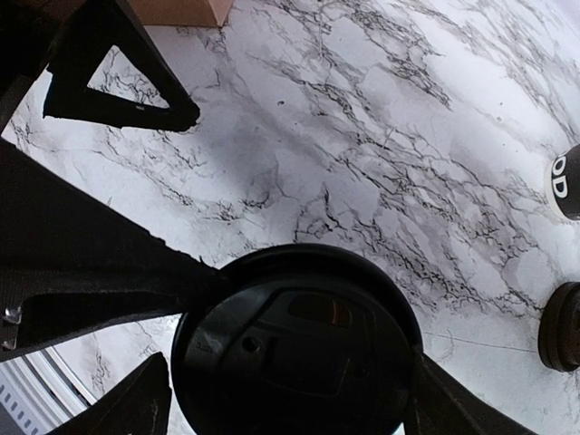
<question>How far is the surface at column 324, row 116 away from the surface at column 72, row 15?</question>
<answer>187 mm</answer>
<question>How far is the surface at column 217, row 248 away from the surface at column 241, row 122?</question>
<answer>93 mm</answer>
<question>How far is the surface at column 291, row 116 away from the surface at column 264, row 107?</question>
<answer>22 mm</answer>
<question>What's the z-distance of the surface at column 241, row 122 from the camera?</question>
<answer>224 mm</answer>
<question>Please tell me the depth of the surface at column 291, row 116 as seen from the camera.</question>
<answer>225 mm</answer>
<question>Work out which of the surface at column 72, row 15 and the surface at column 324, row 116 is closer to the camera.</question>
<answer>The surface at column 72, row 15</answer>
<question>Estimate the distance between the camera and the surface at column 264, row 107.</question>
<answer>226 mm</answer>
